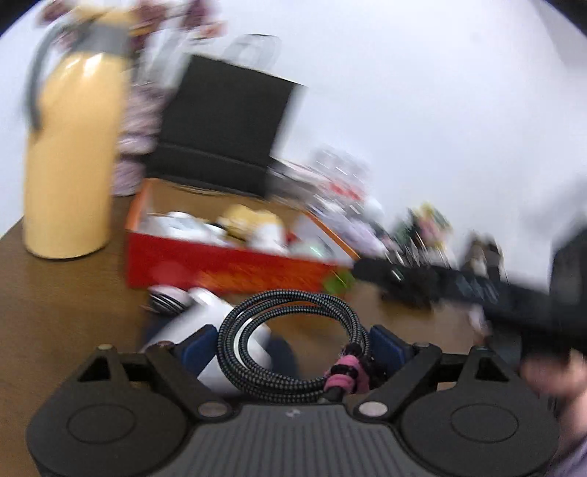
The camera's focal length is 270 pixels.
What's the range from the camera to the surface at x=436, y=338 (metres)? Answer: Roughly 0.419m.
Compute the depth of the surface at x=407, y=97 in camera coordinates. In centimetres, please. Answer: It's 66.2cm away.
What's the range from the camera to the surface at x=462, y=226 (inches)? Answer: Its depth is about 41.2in.
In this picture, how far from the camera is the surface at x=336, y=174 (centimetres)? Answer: The camera is 71.6cm from the surface at x=336, y=174.
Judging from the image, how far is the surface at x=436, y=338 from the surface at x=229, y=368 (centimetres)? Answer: Just about 41.3cm.
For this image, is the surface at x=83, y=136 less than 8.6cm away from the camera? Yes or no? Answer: no
